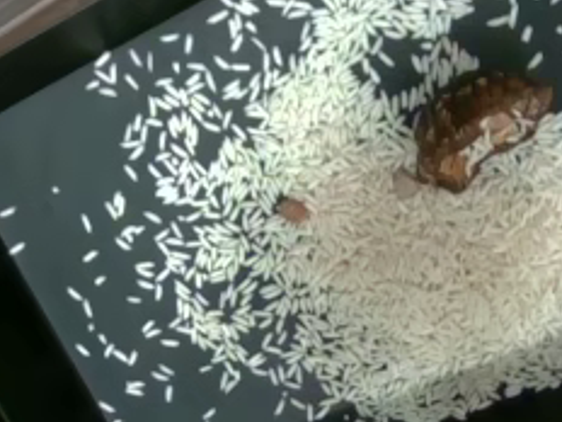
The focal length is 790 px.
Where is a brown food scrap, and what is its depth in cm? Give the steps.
Pixel: (495, 105)
Edge pixels: (417, 169), (529, 81)
Size in pixels = sqrt((529 - 417)^2 + (169 - 81)^2) = 142 px
True size: about 3.9 cm
Depth = focal length * true size / size in pixels = 790 * 3.9 / 142 = 21.7 cm
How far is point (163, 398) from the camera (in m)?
0.294
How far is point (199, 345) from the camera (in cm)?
28.5
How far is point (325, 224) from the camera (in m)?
0.264
